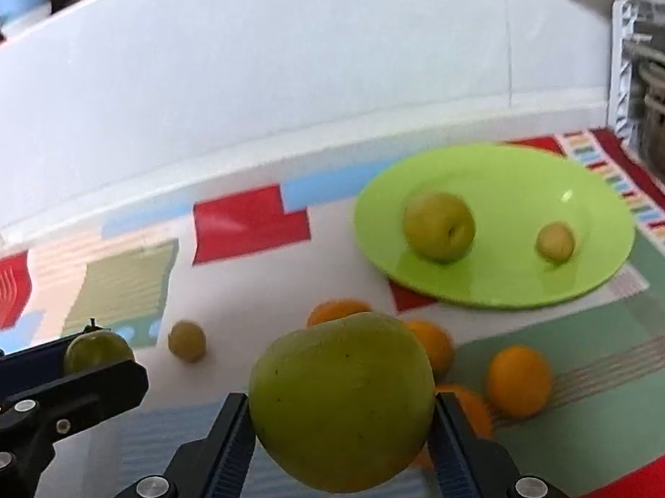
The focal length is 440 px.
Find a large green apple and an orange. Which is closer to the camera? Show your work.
Large green apple: pixel (340, 393), depth ~ 9.5 cm
Orange: pixel (520, 380), depth ~ 19.8 cm
Comparison: 9.5 < 19.8
Closer: large green apple
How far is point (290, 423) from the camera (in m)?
0.098
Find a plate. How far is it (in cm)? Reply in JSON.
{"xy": [515, 189], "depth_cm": 36.0}
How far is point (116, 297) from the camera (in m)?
0.353
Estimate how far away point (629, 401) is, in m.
0.198
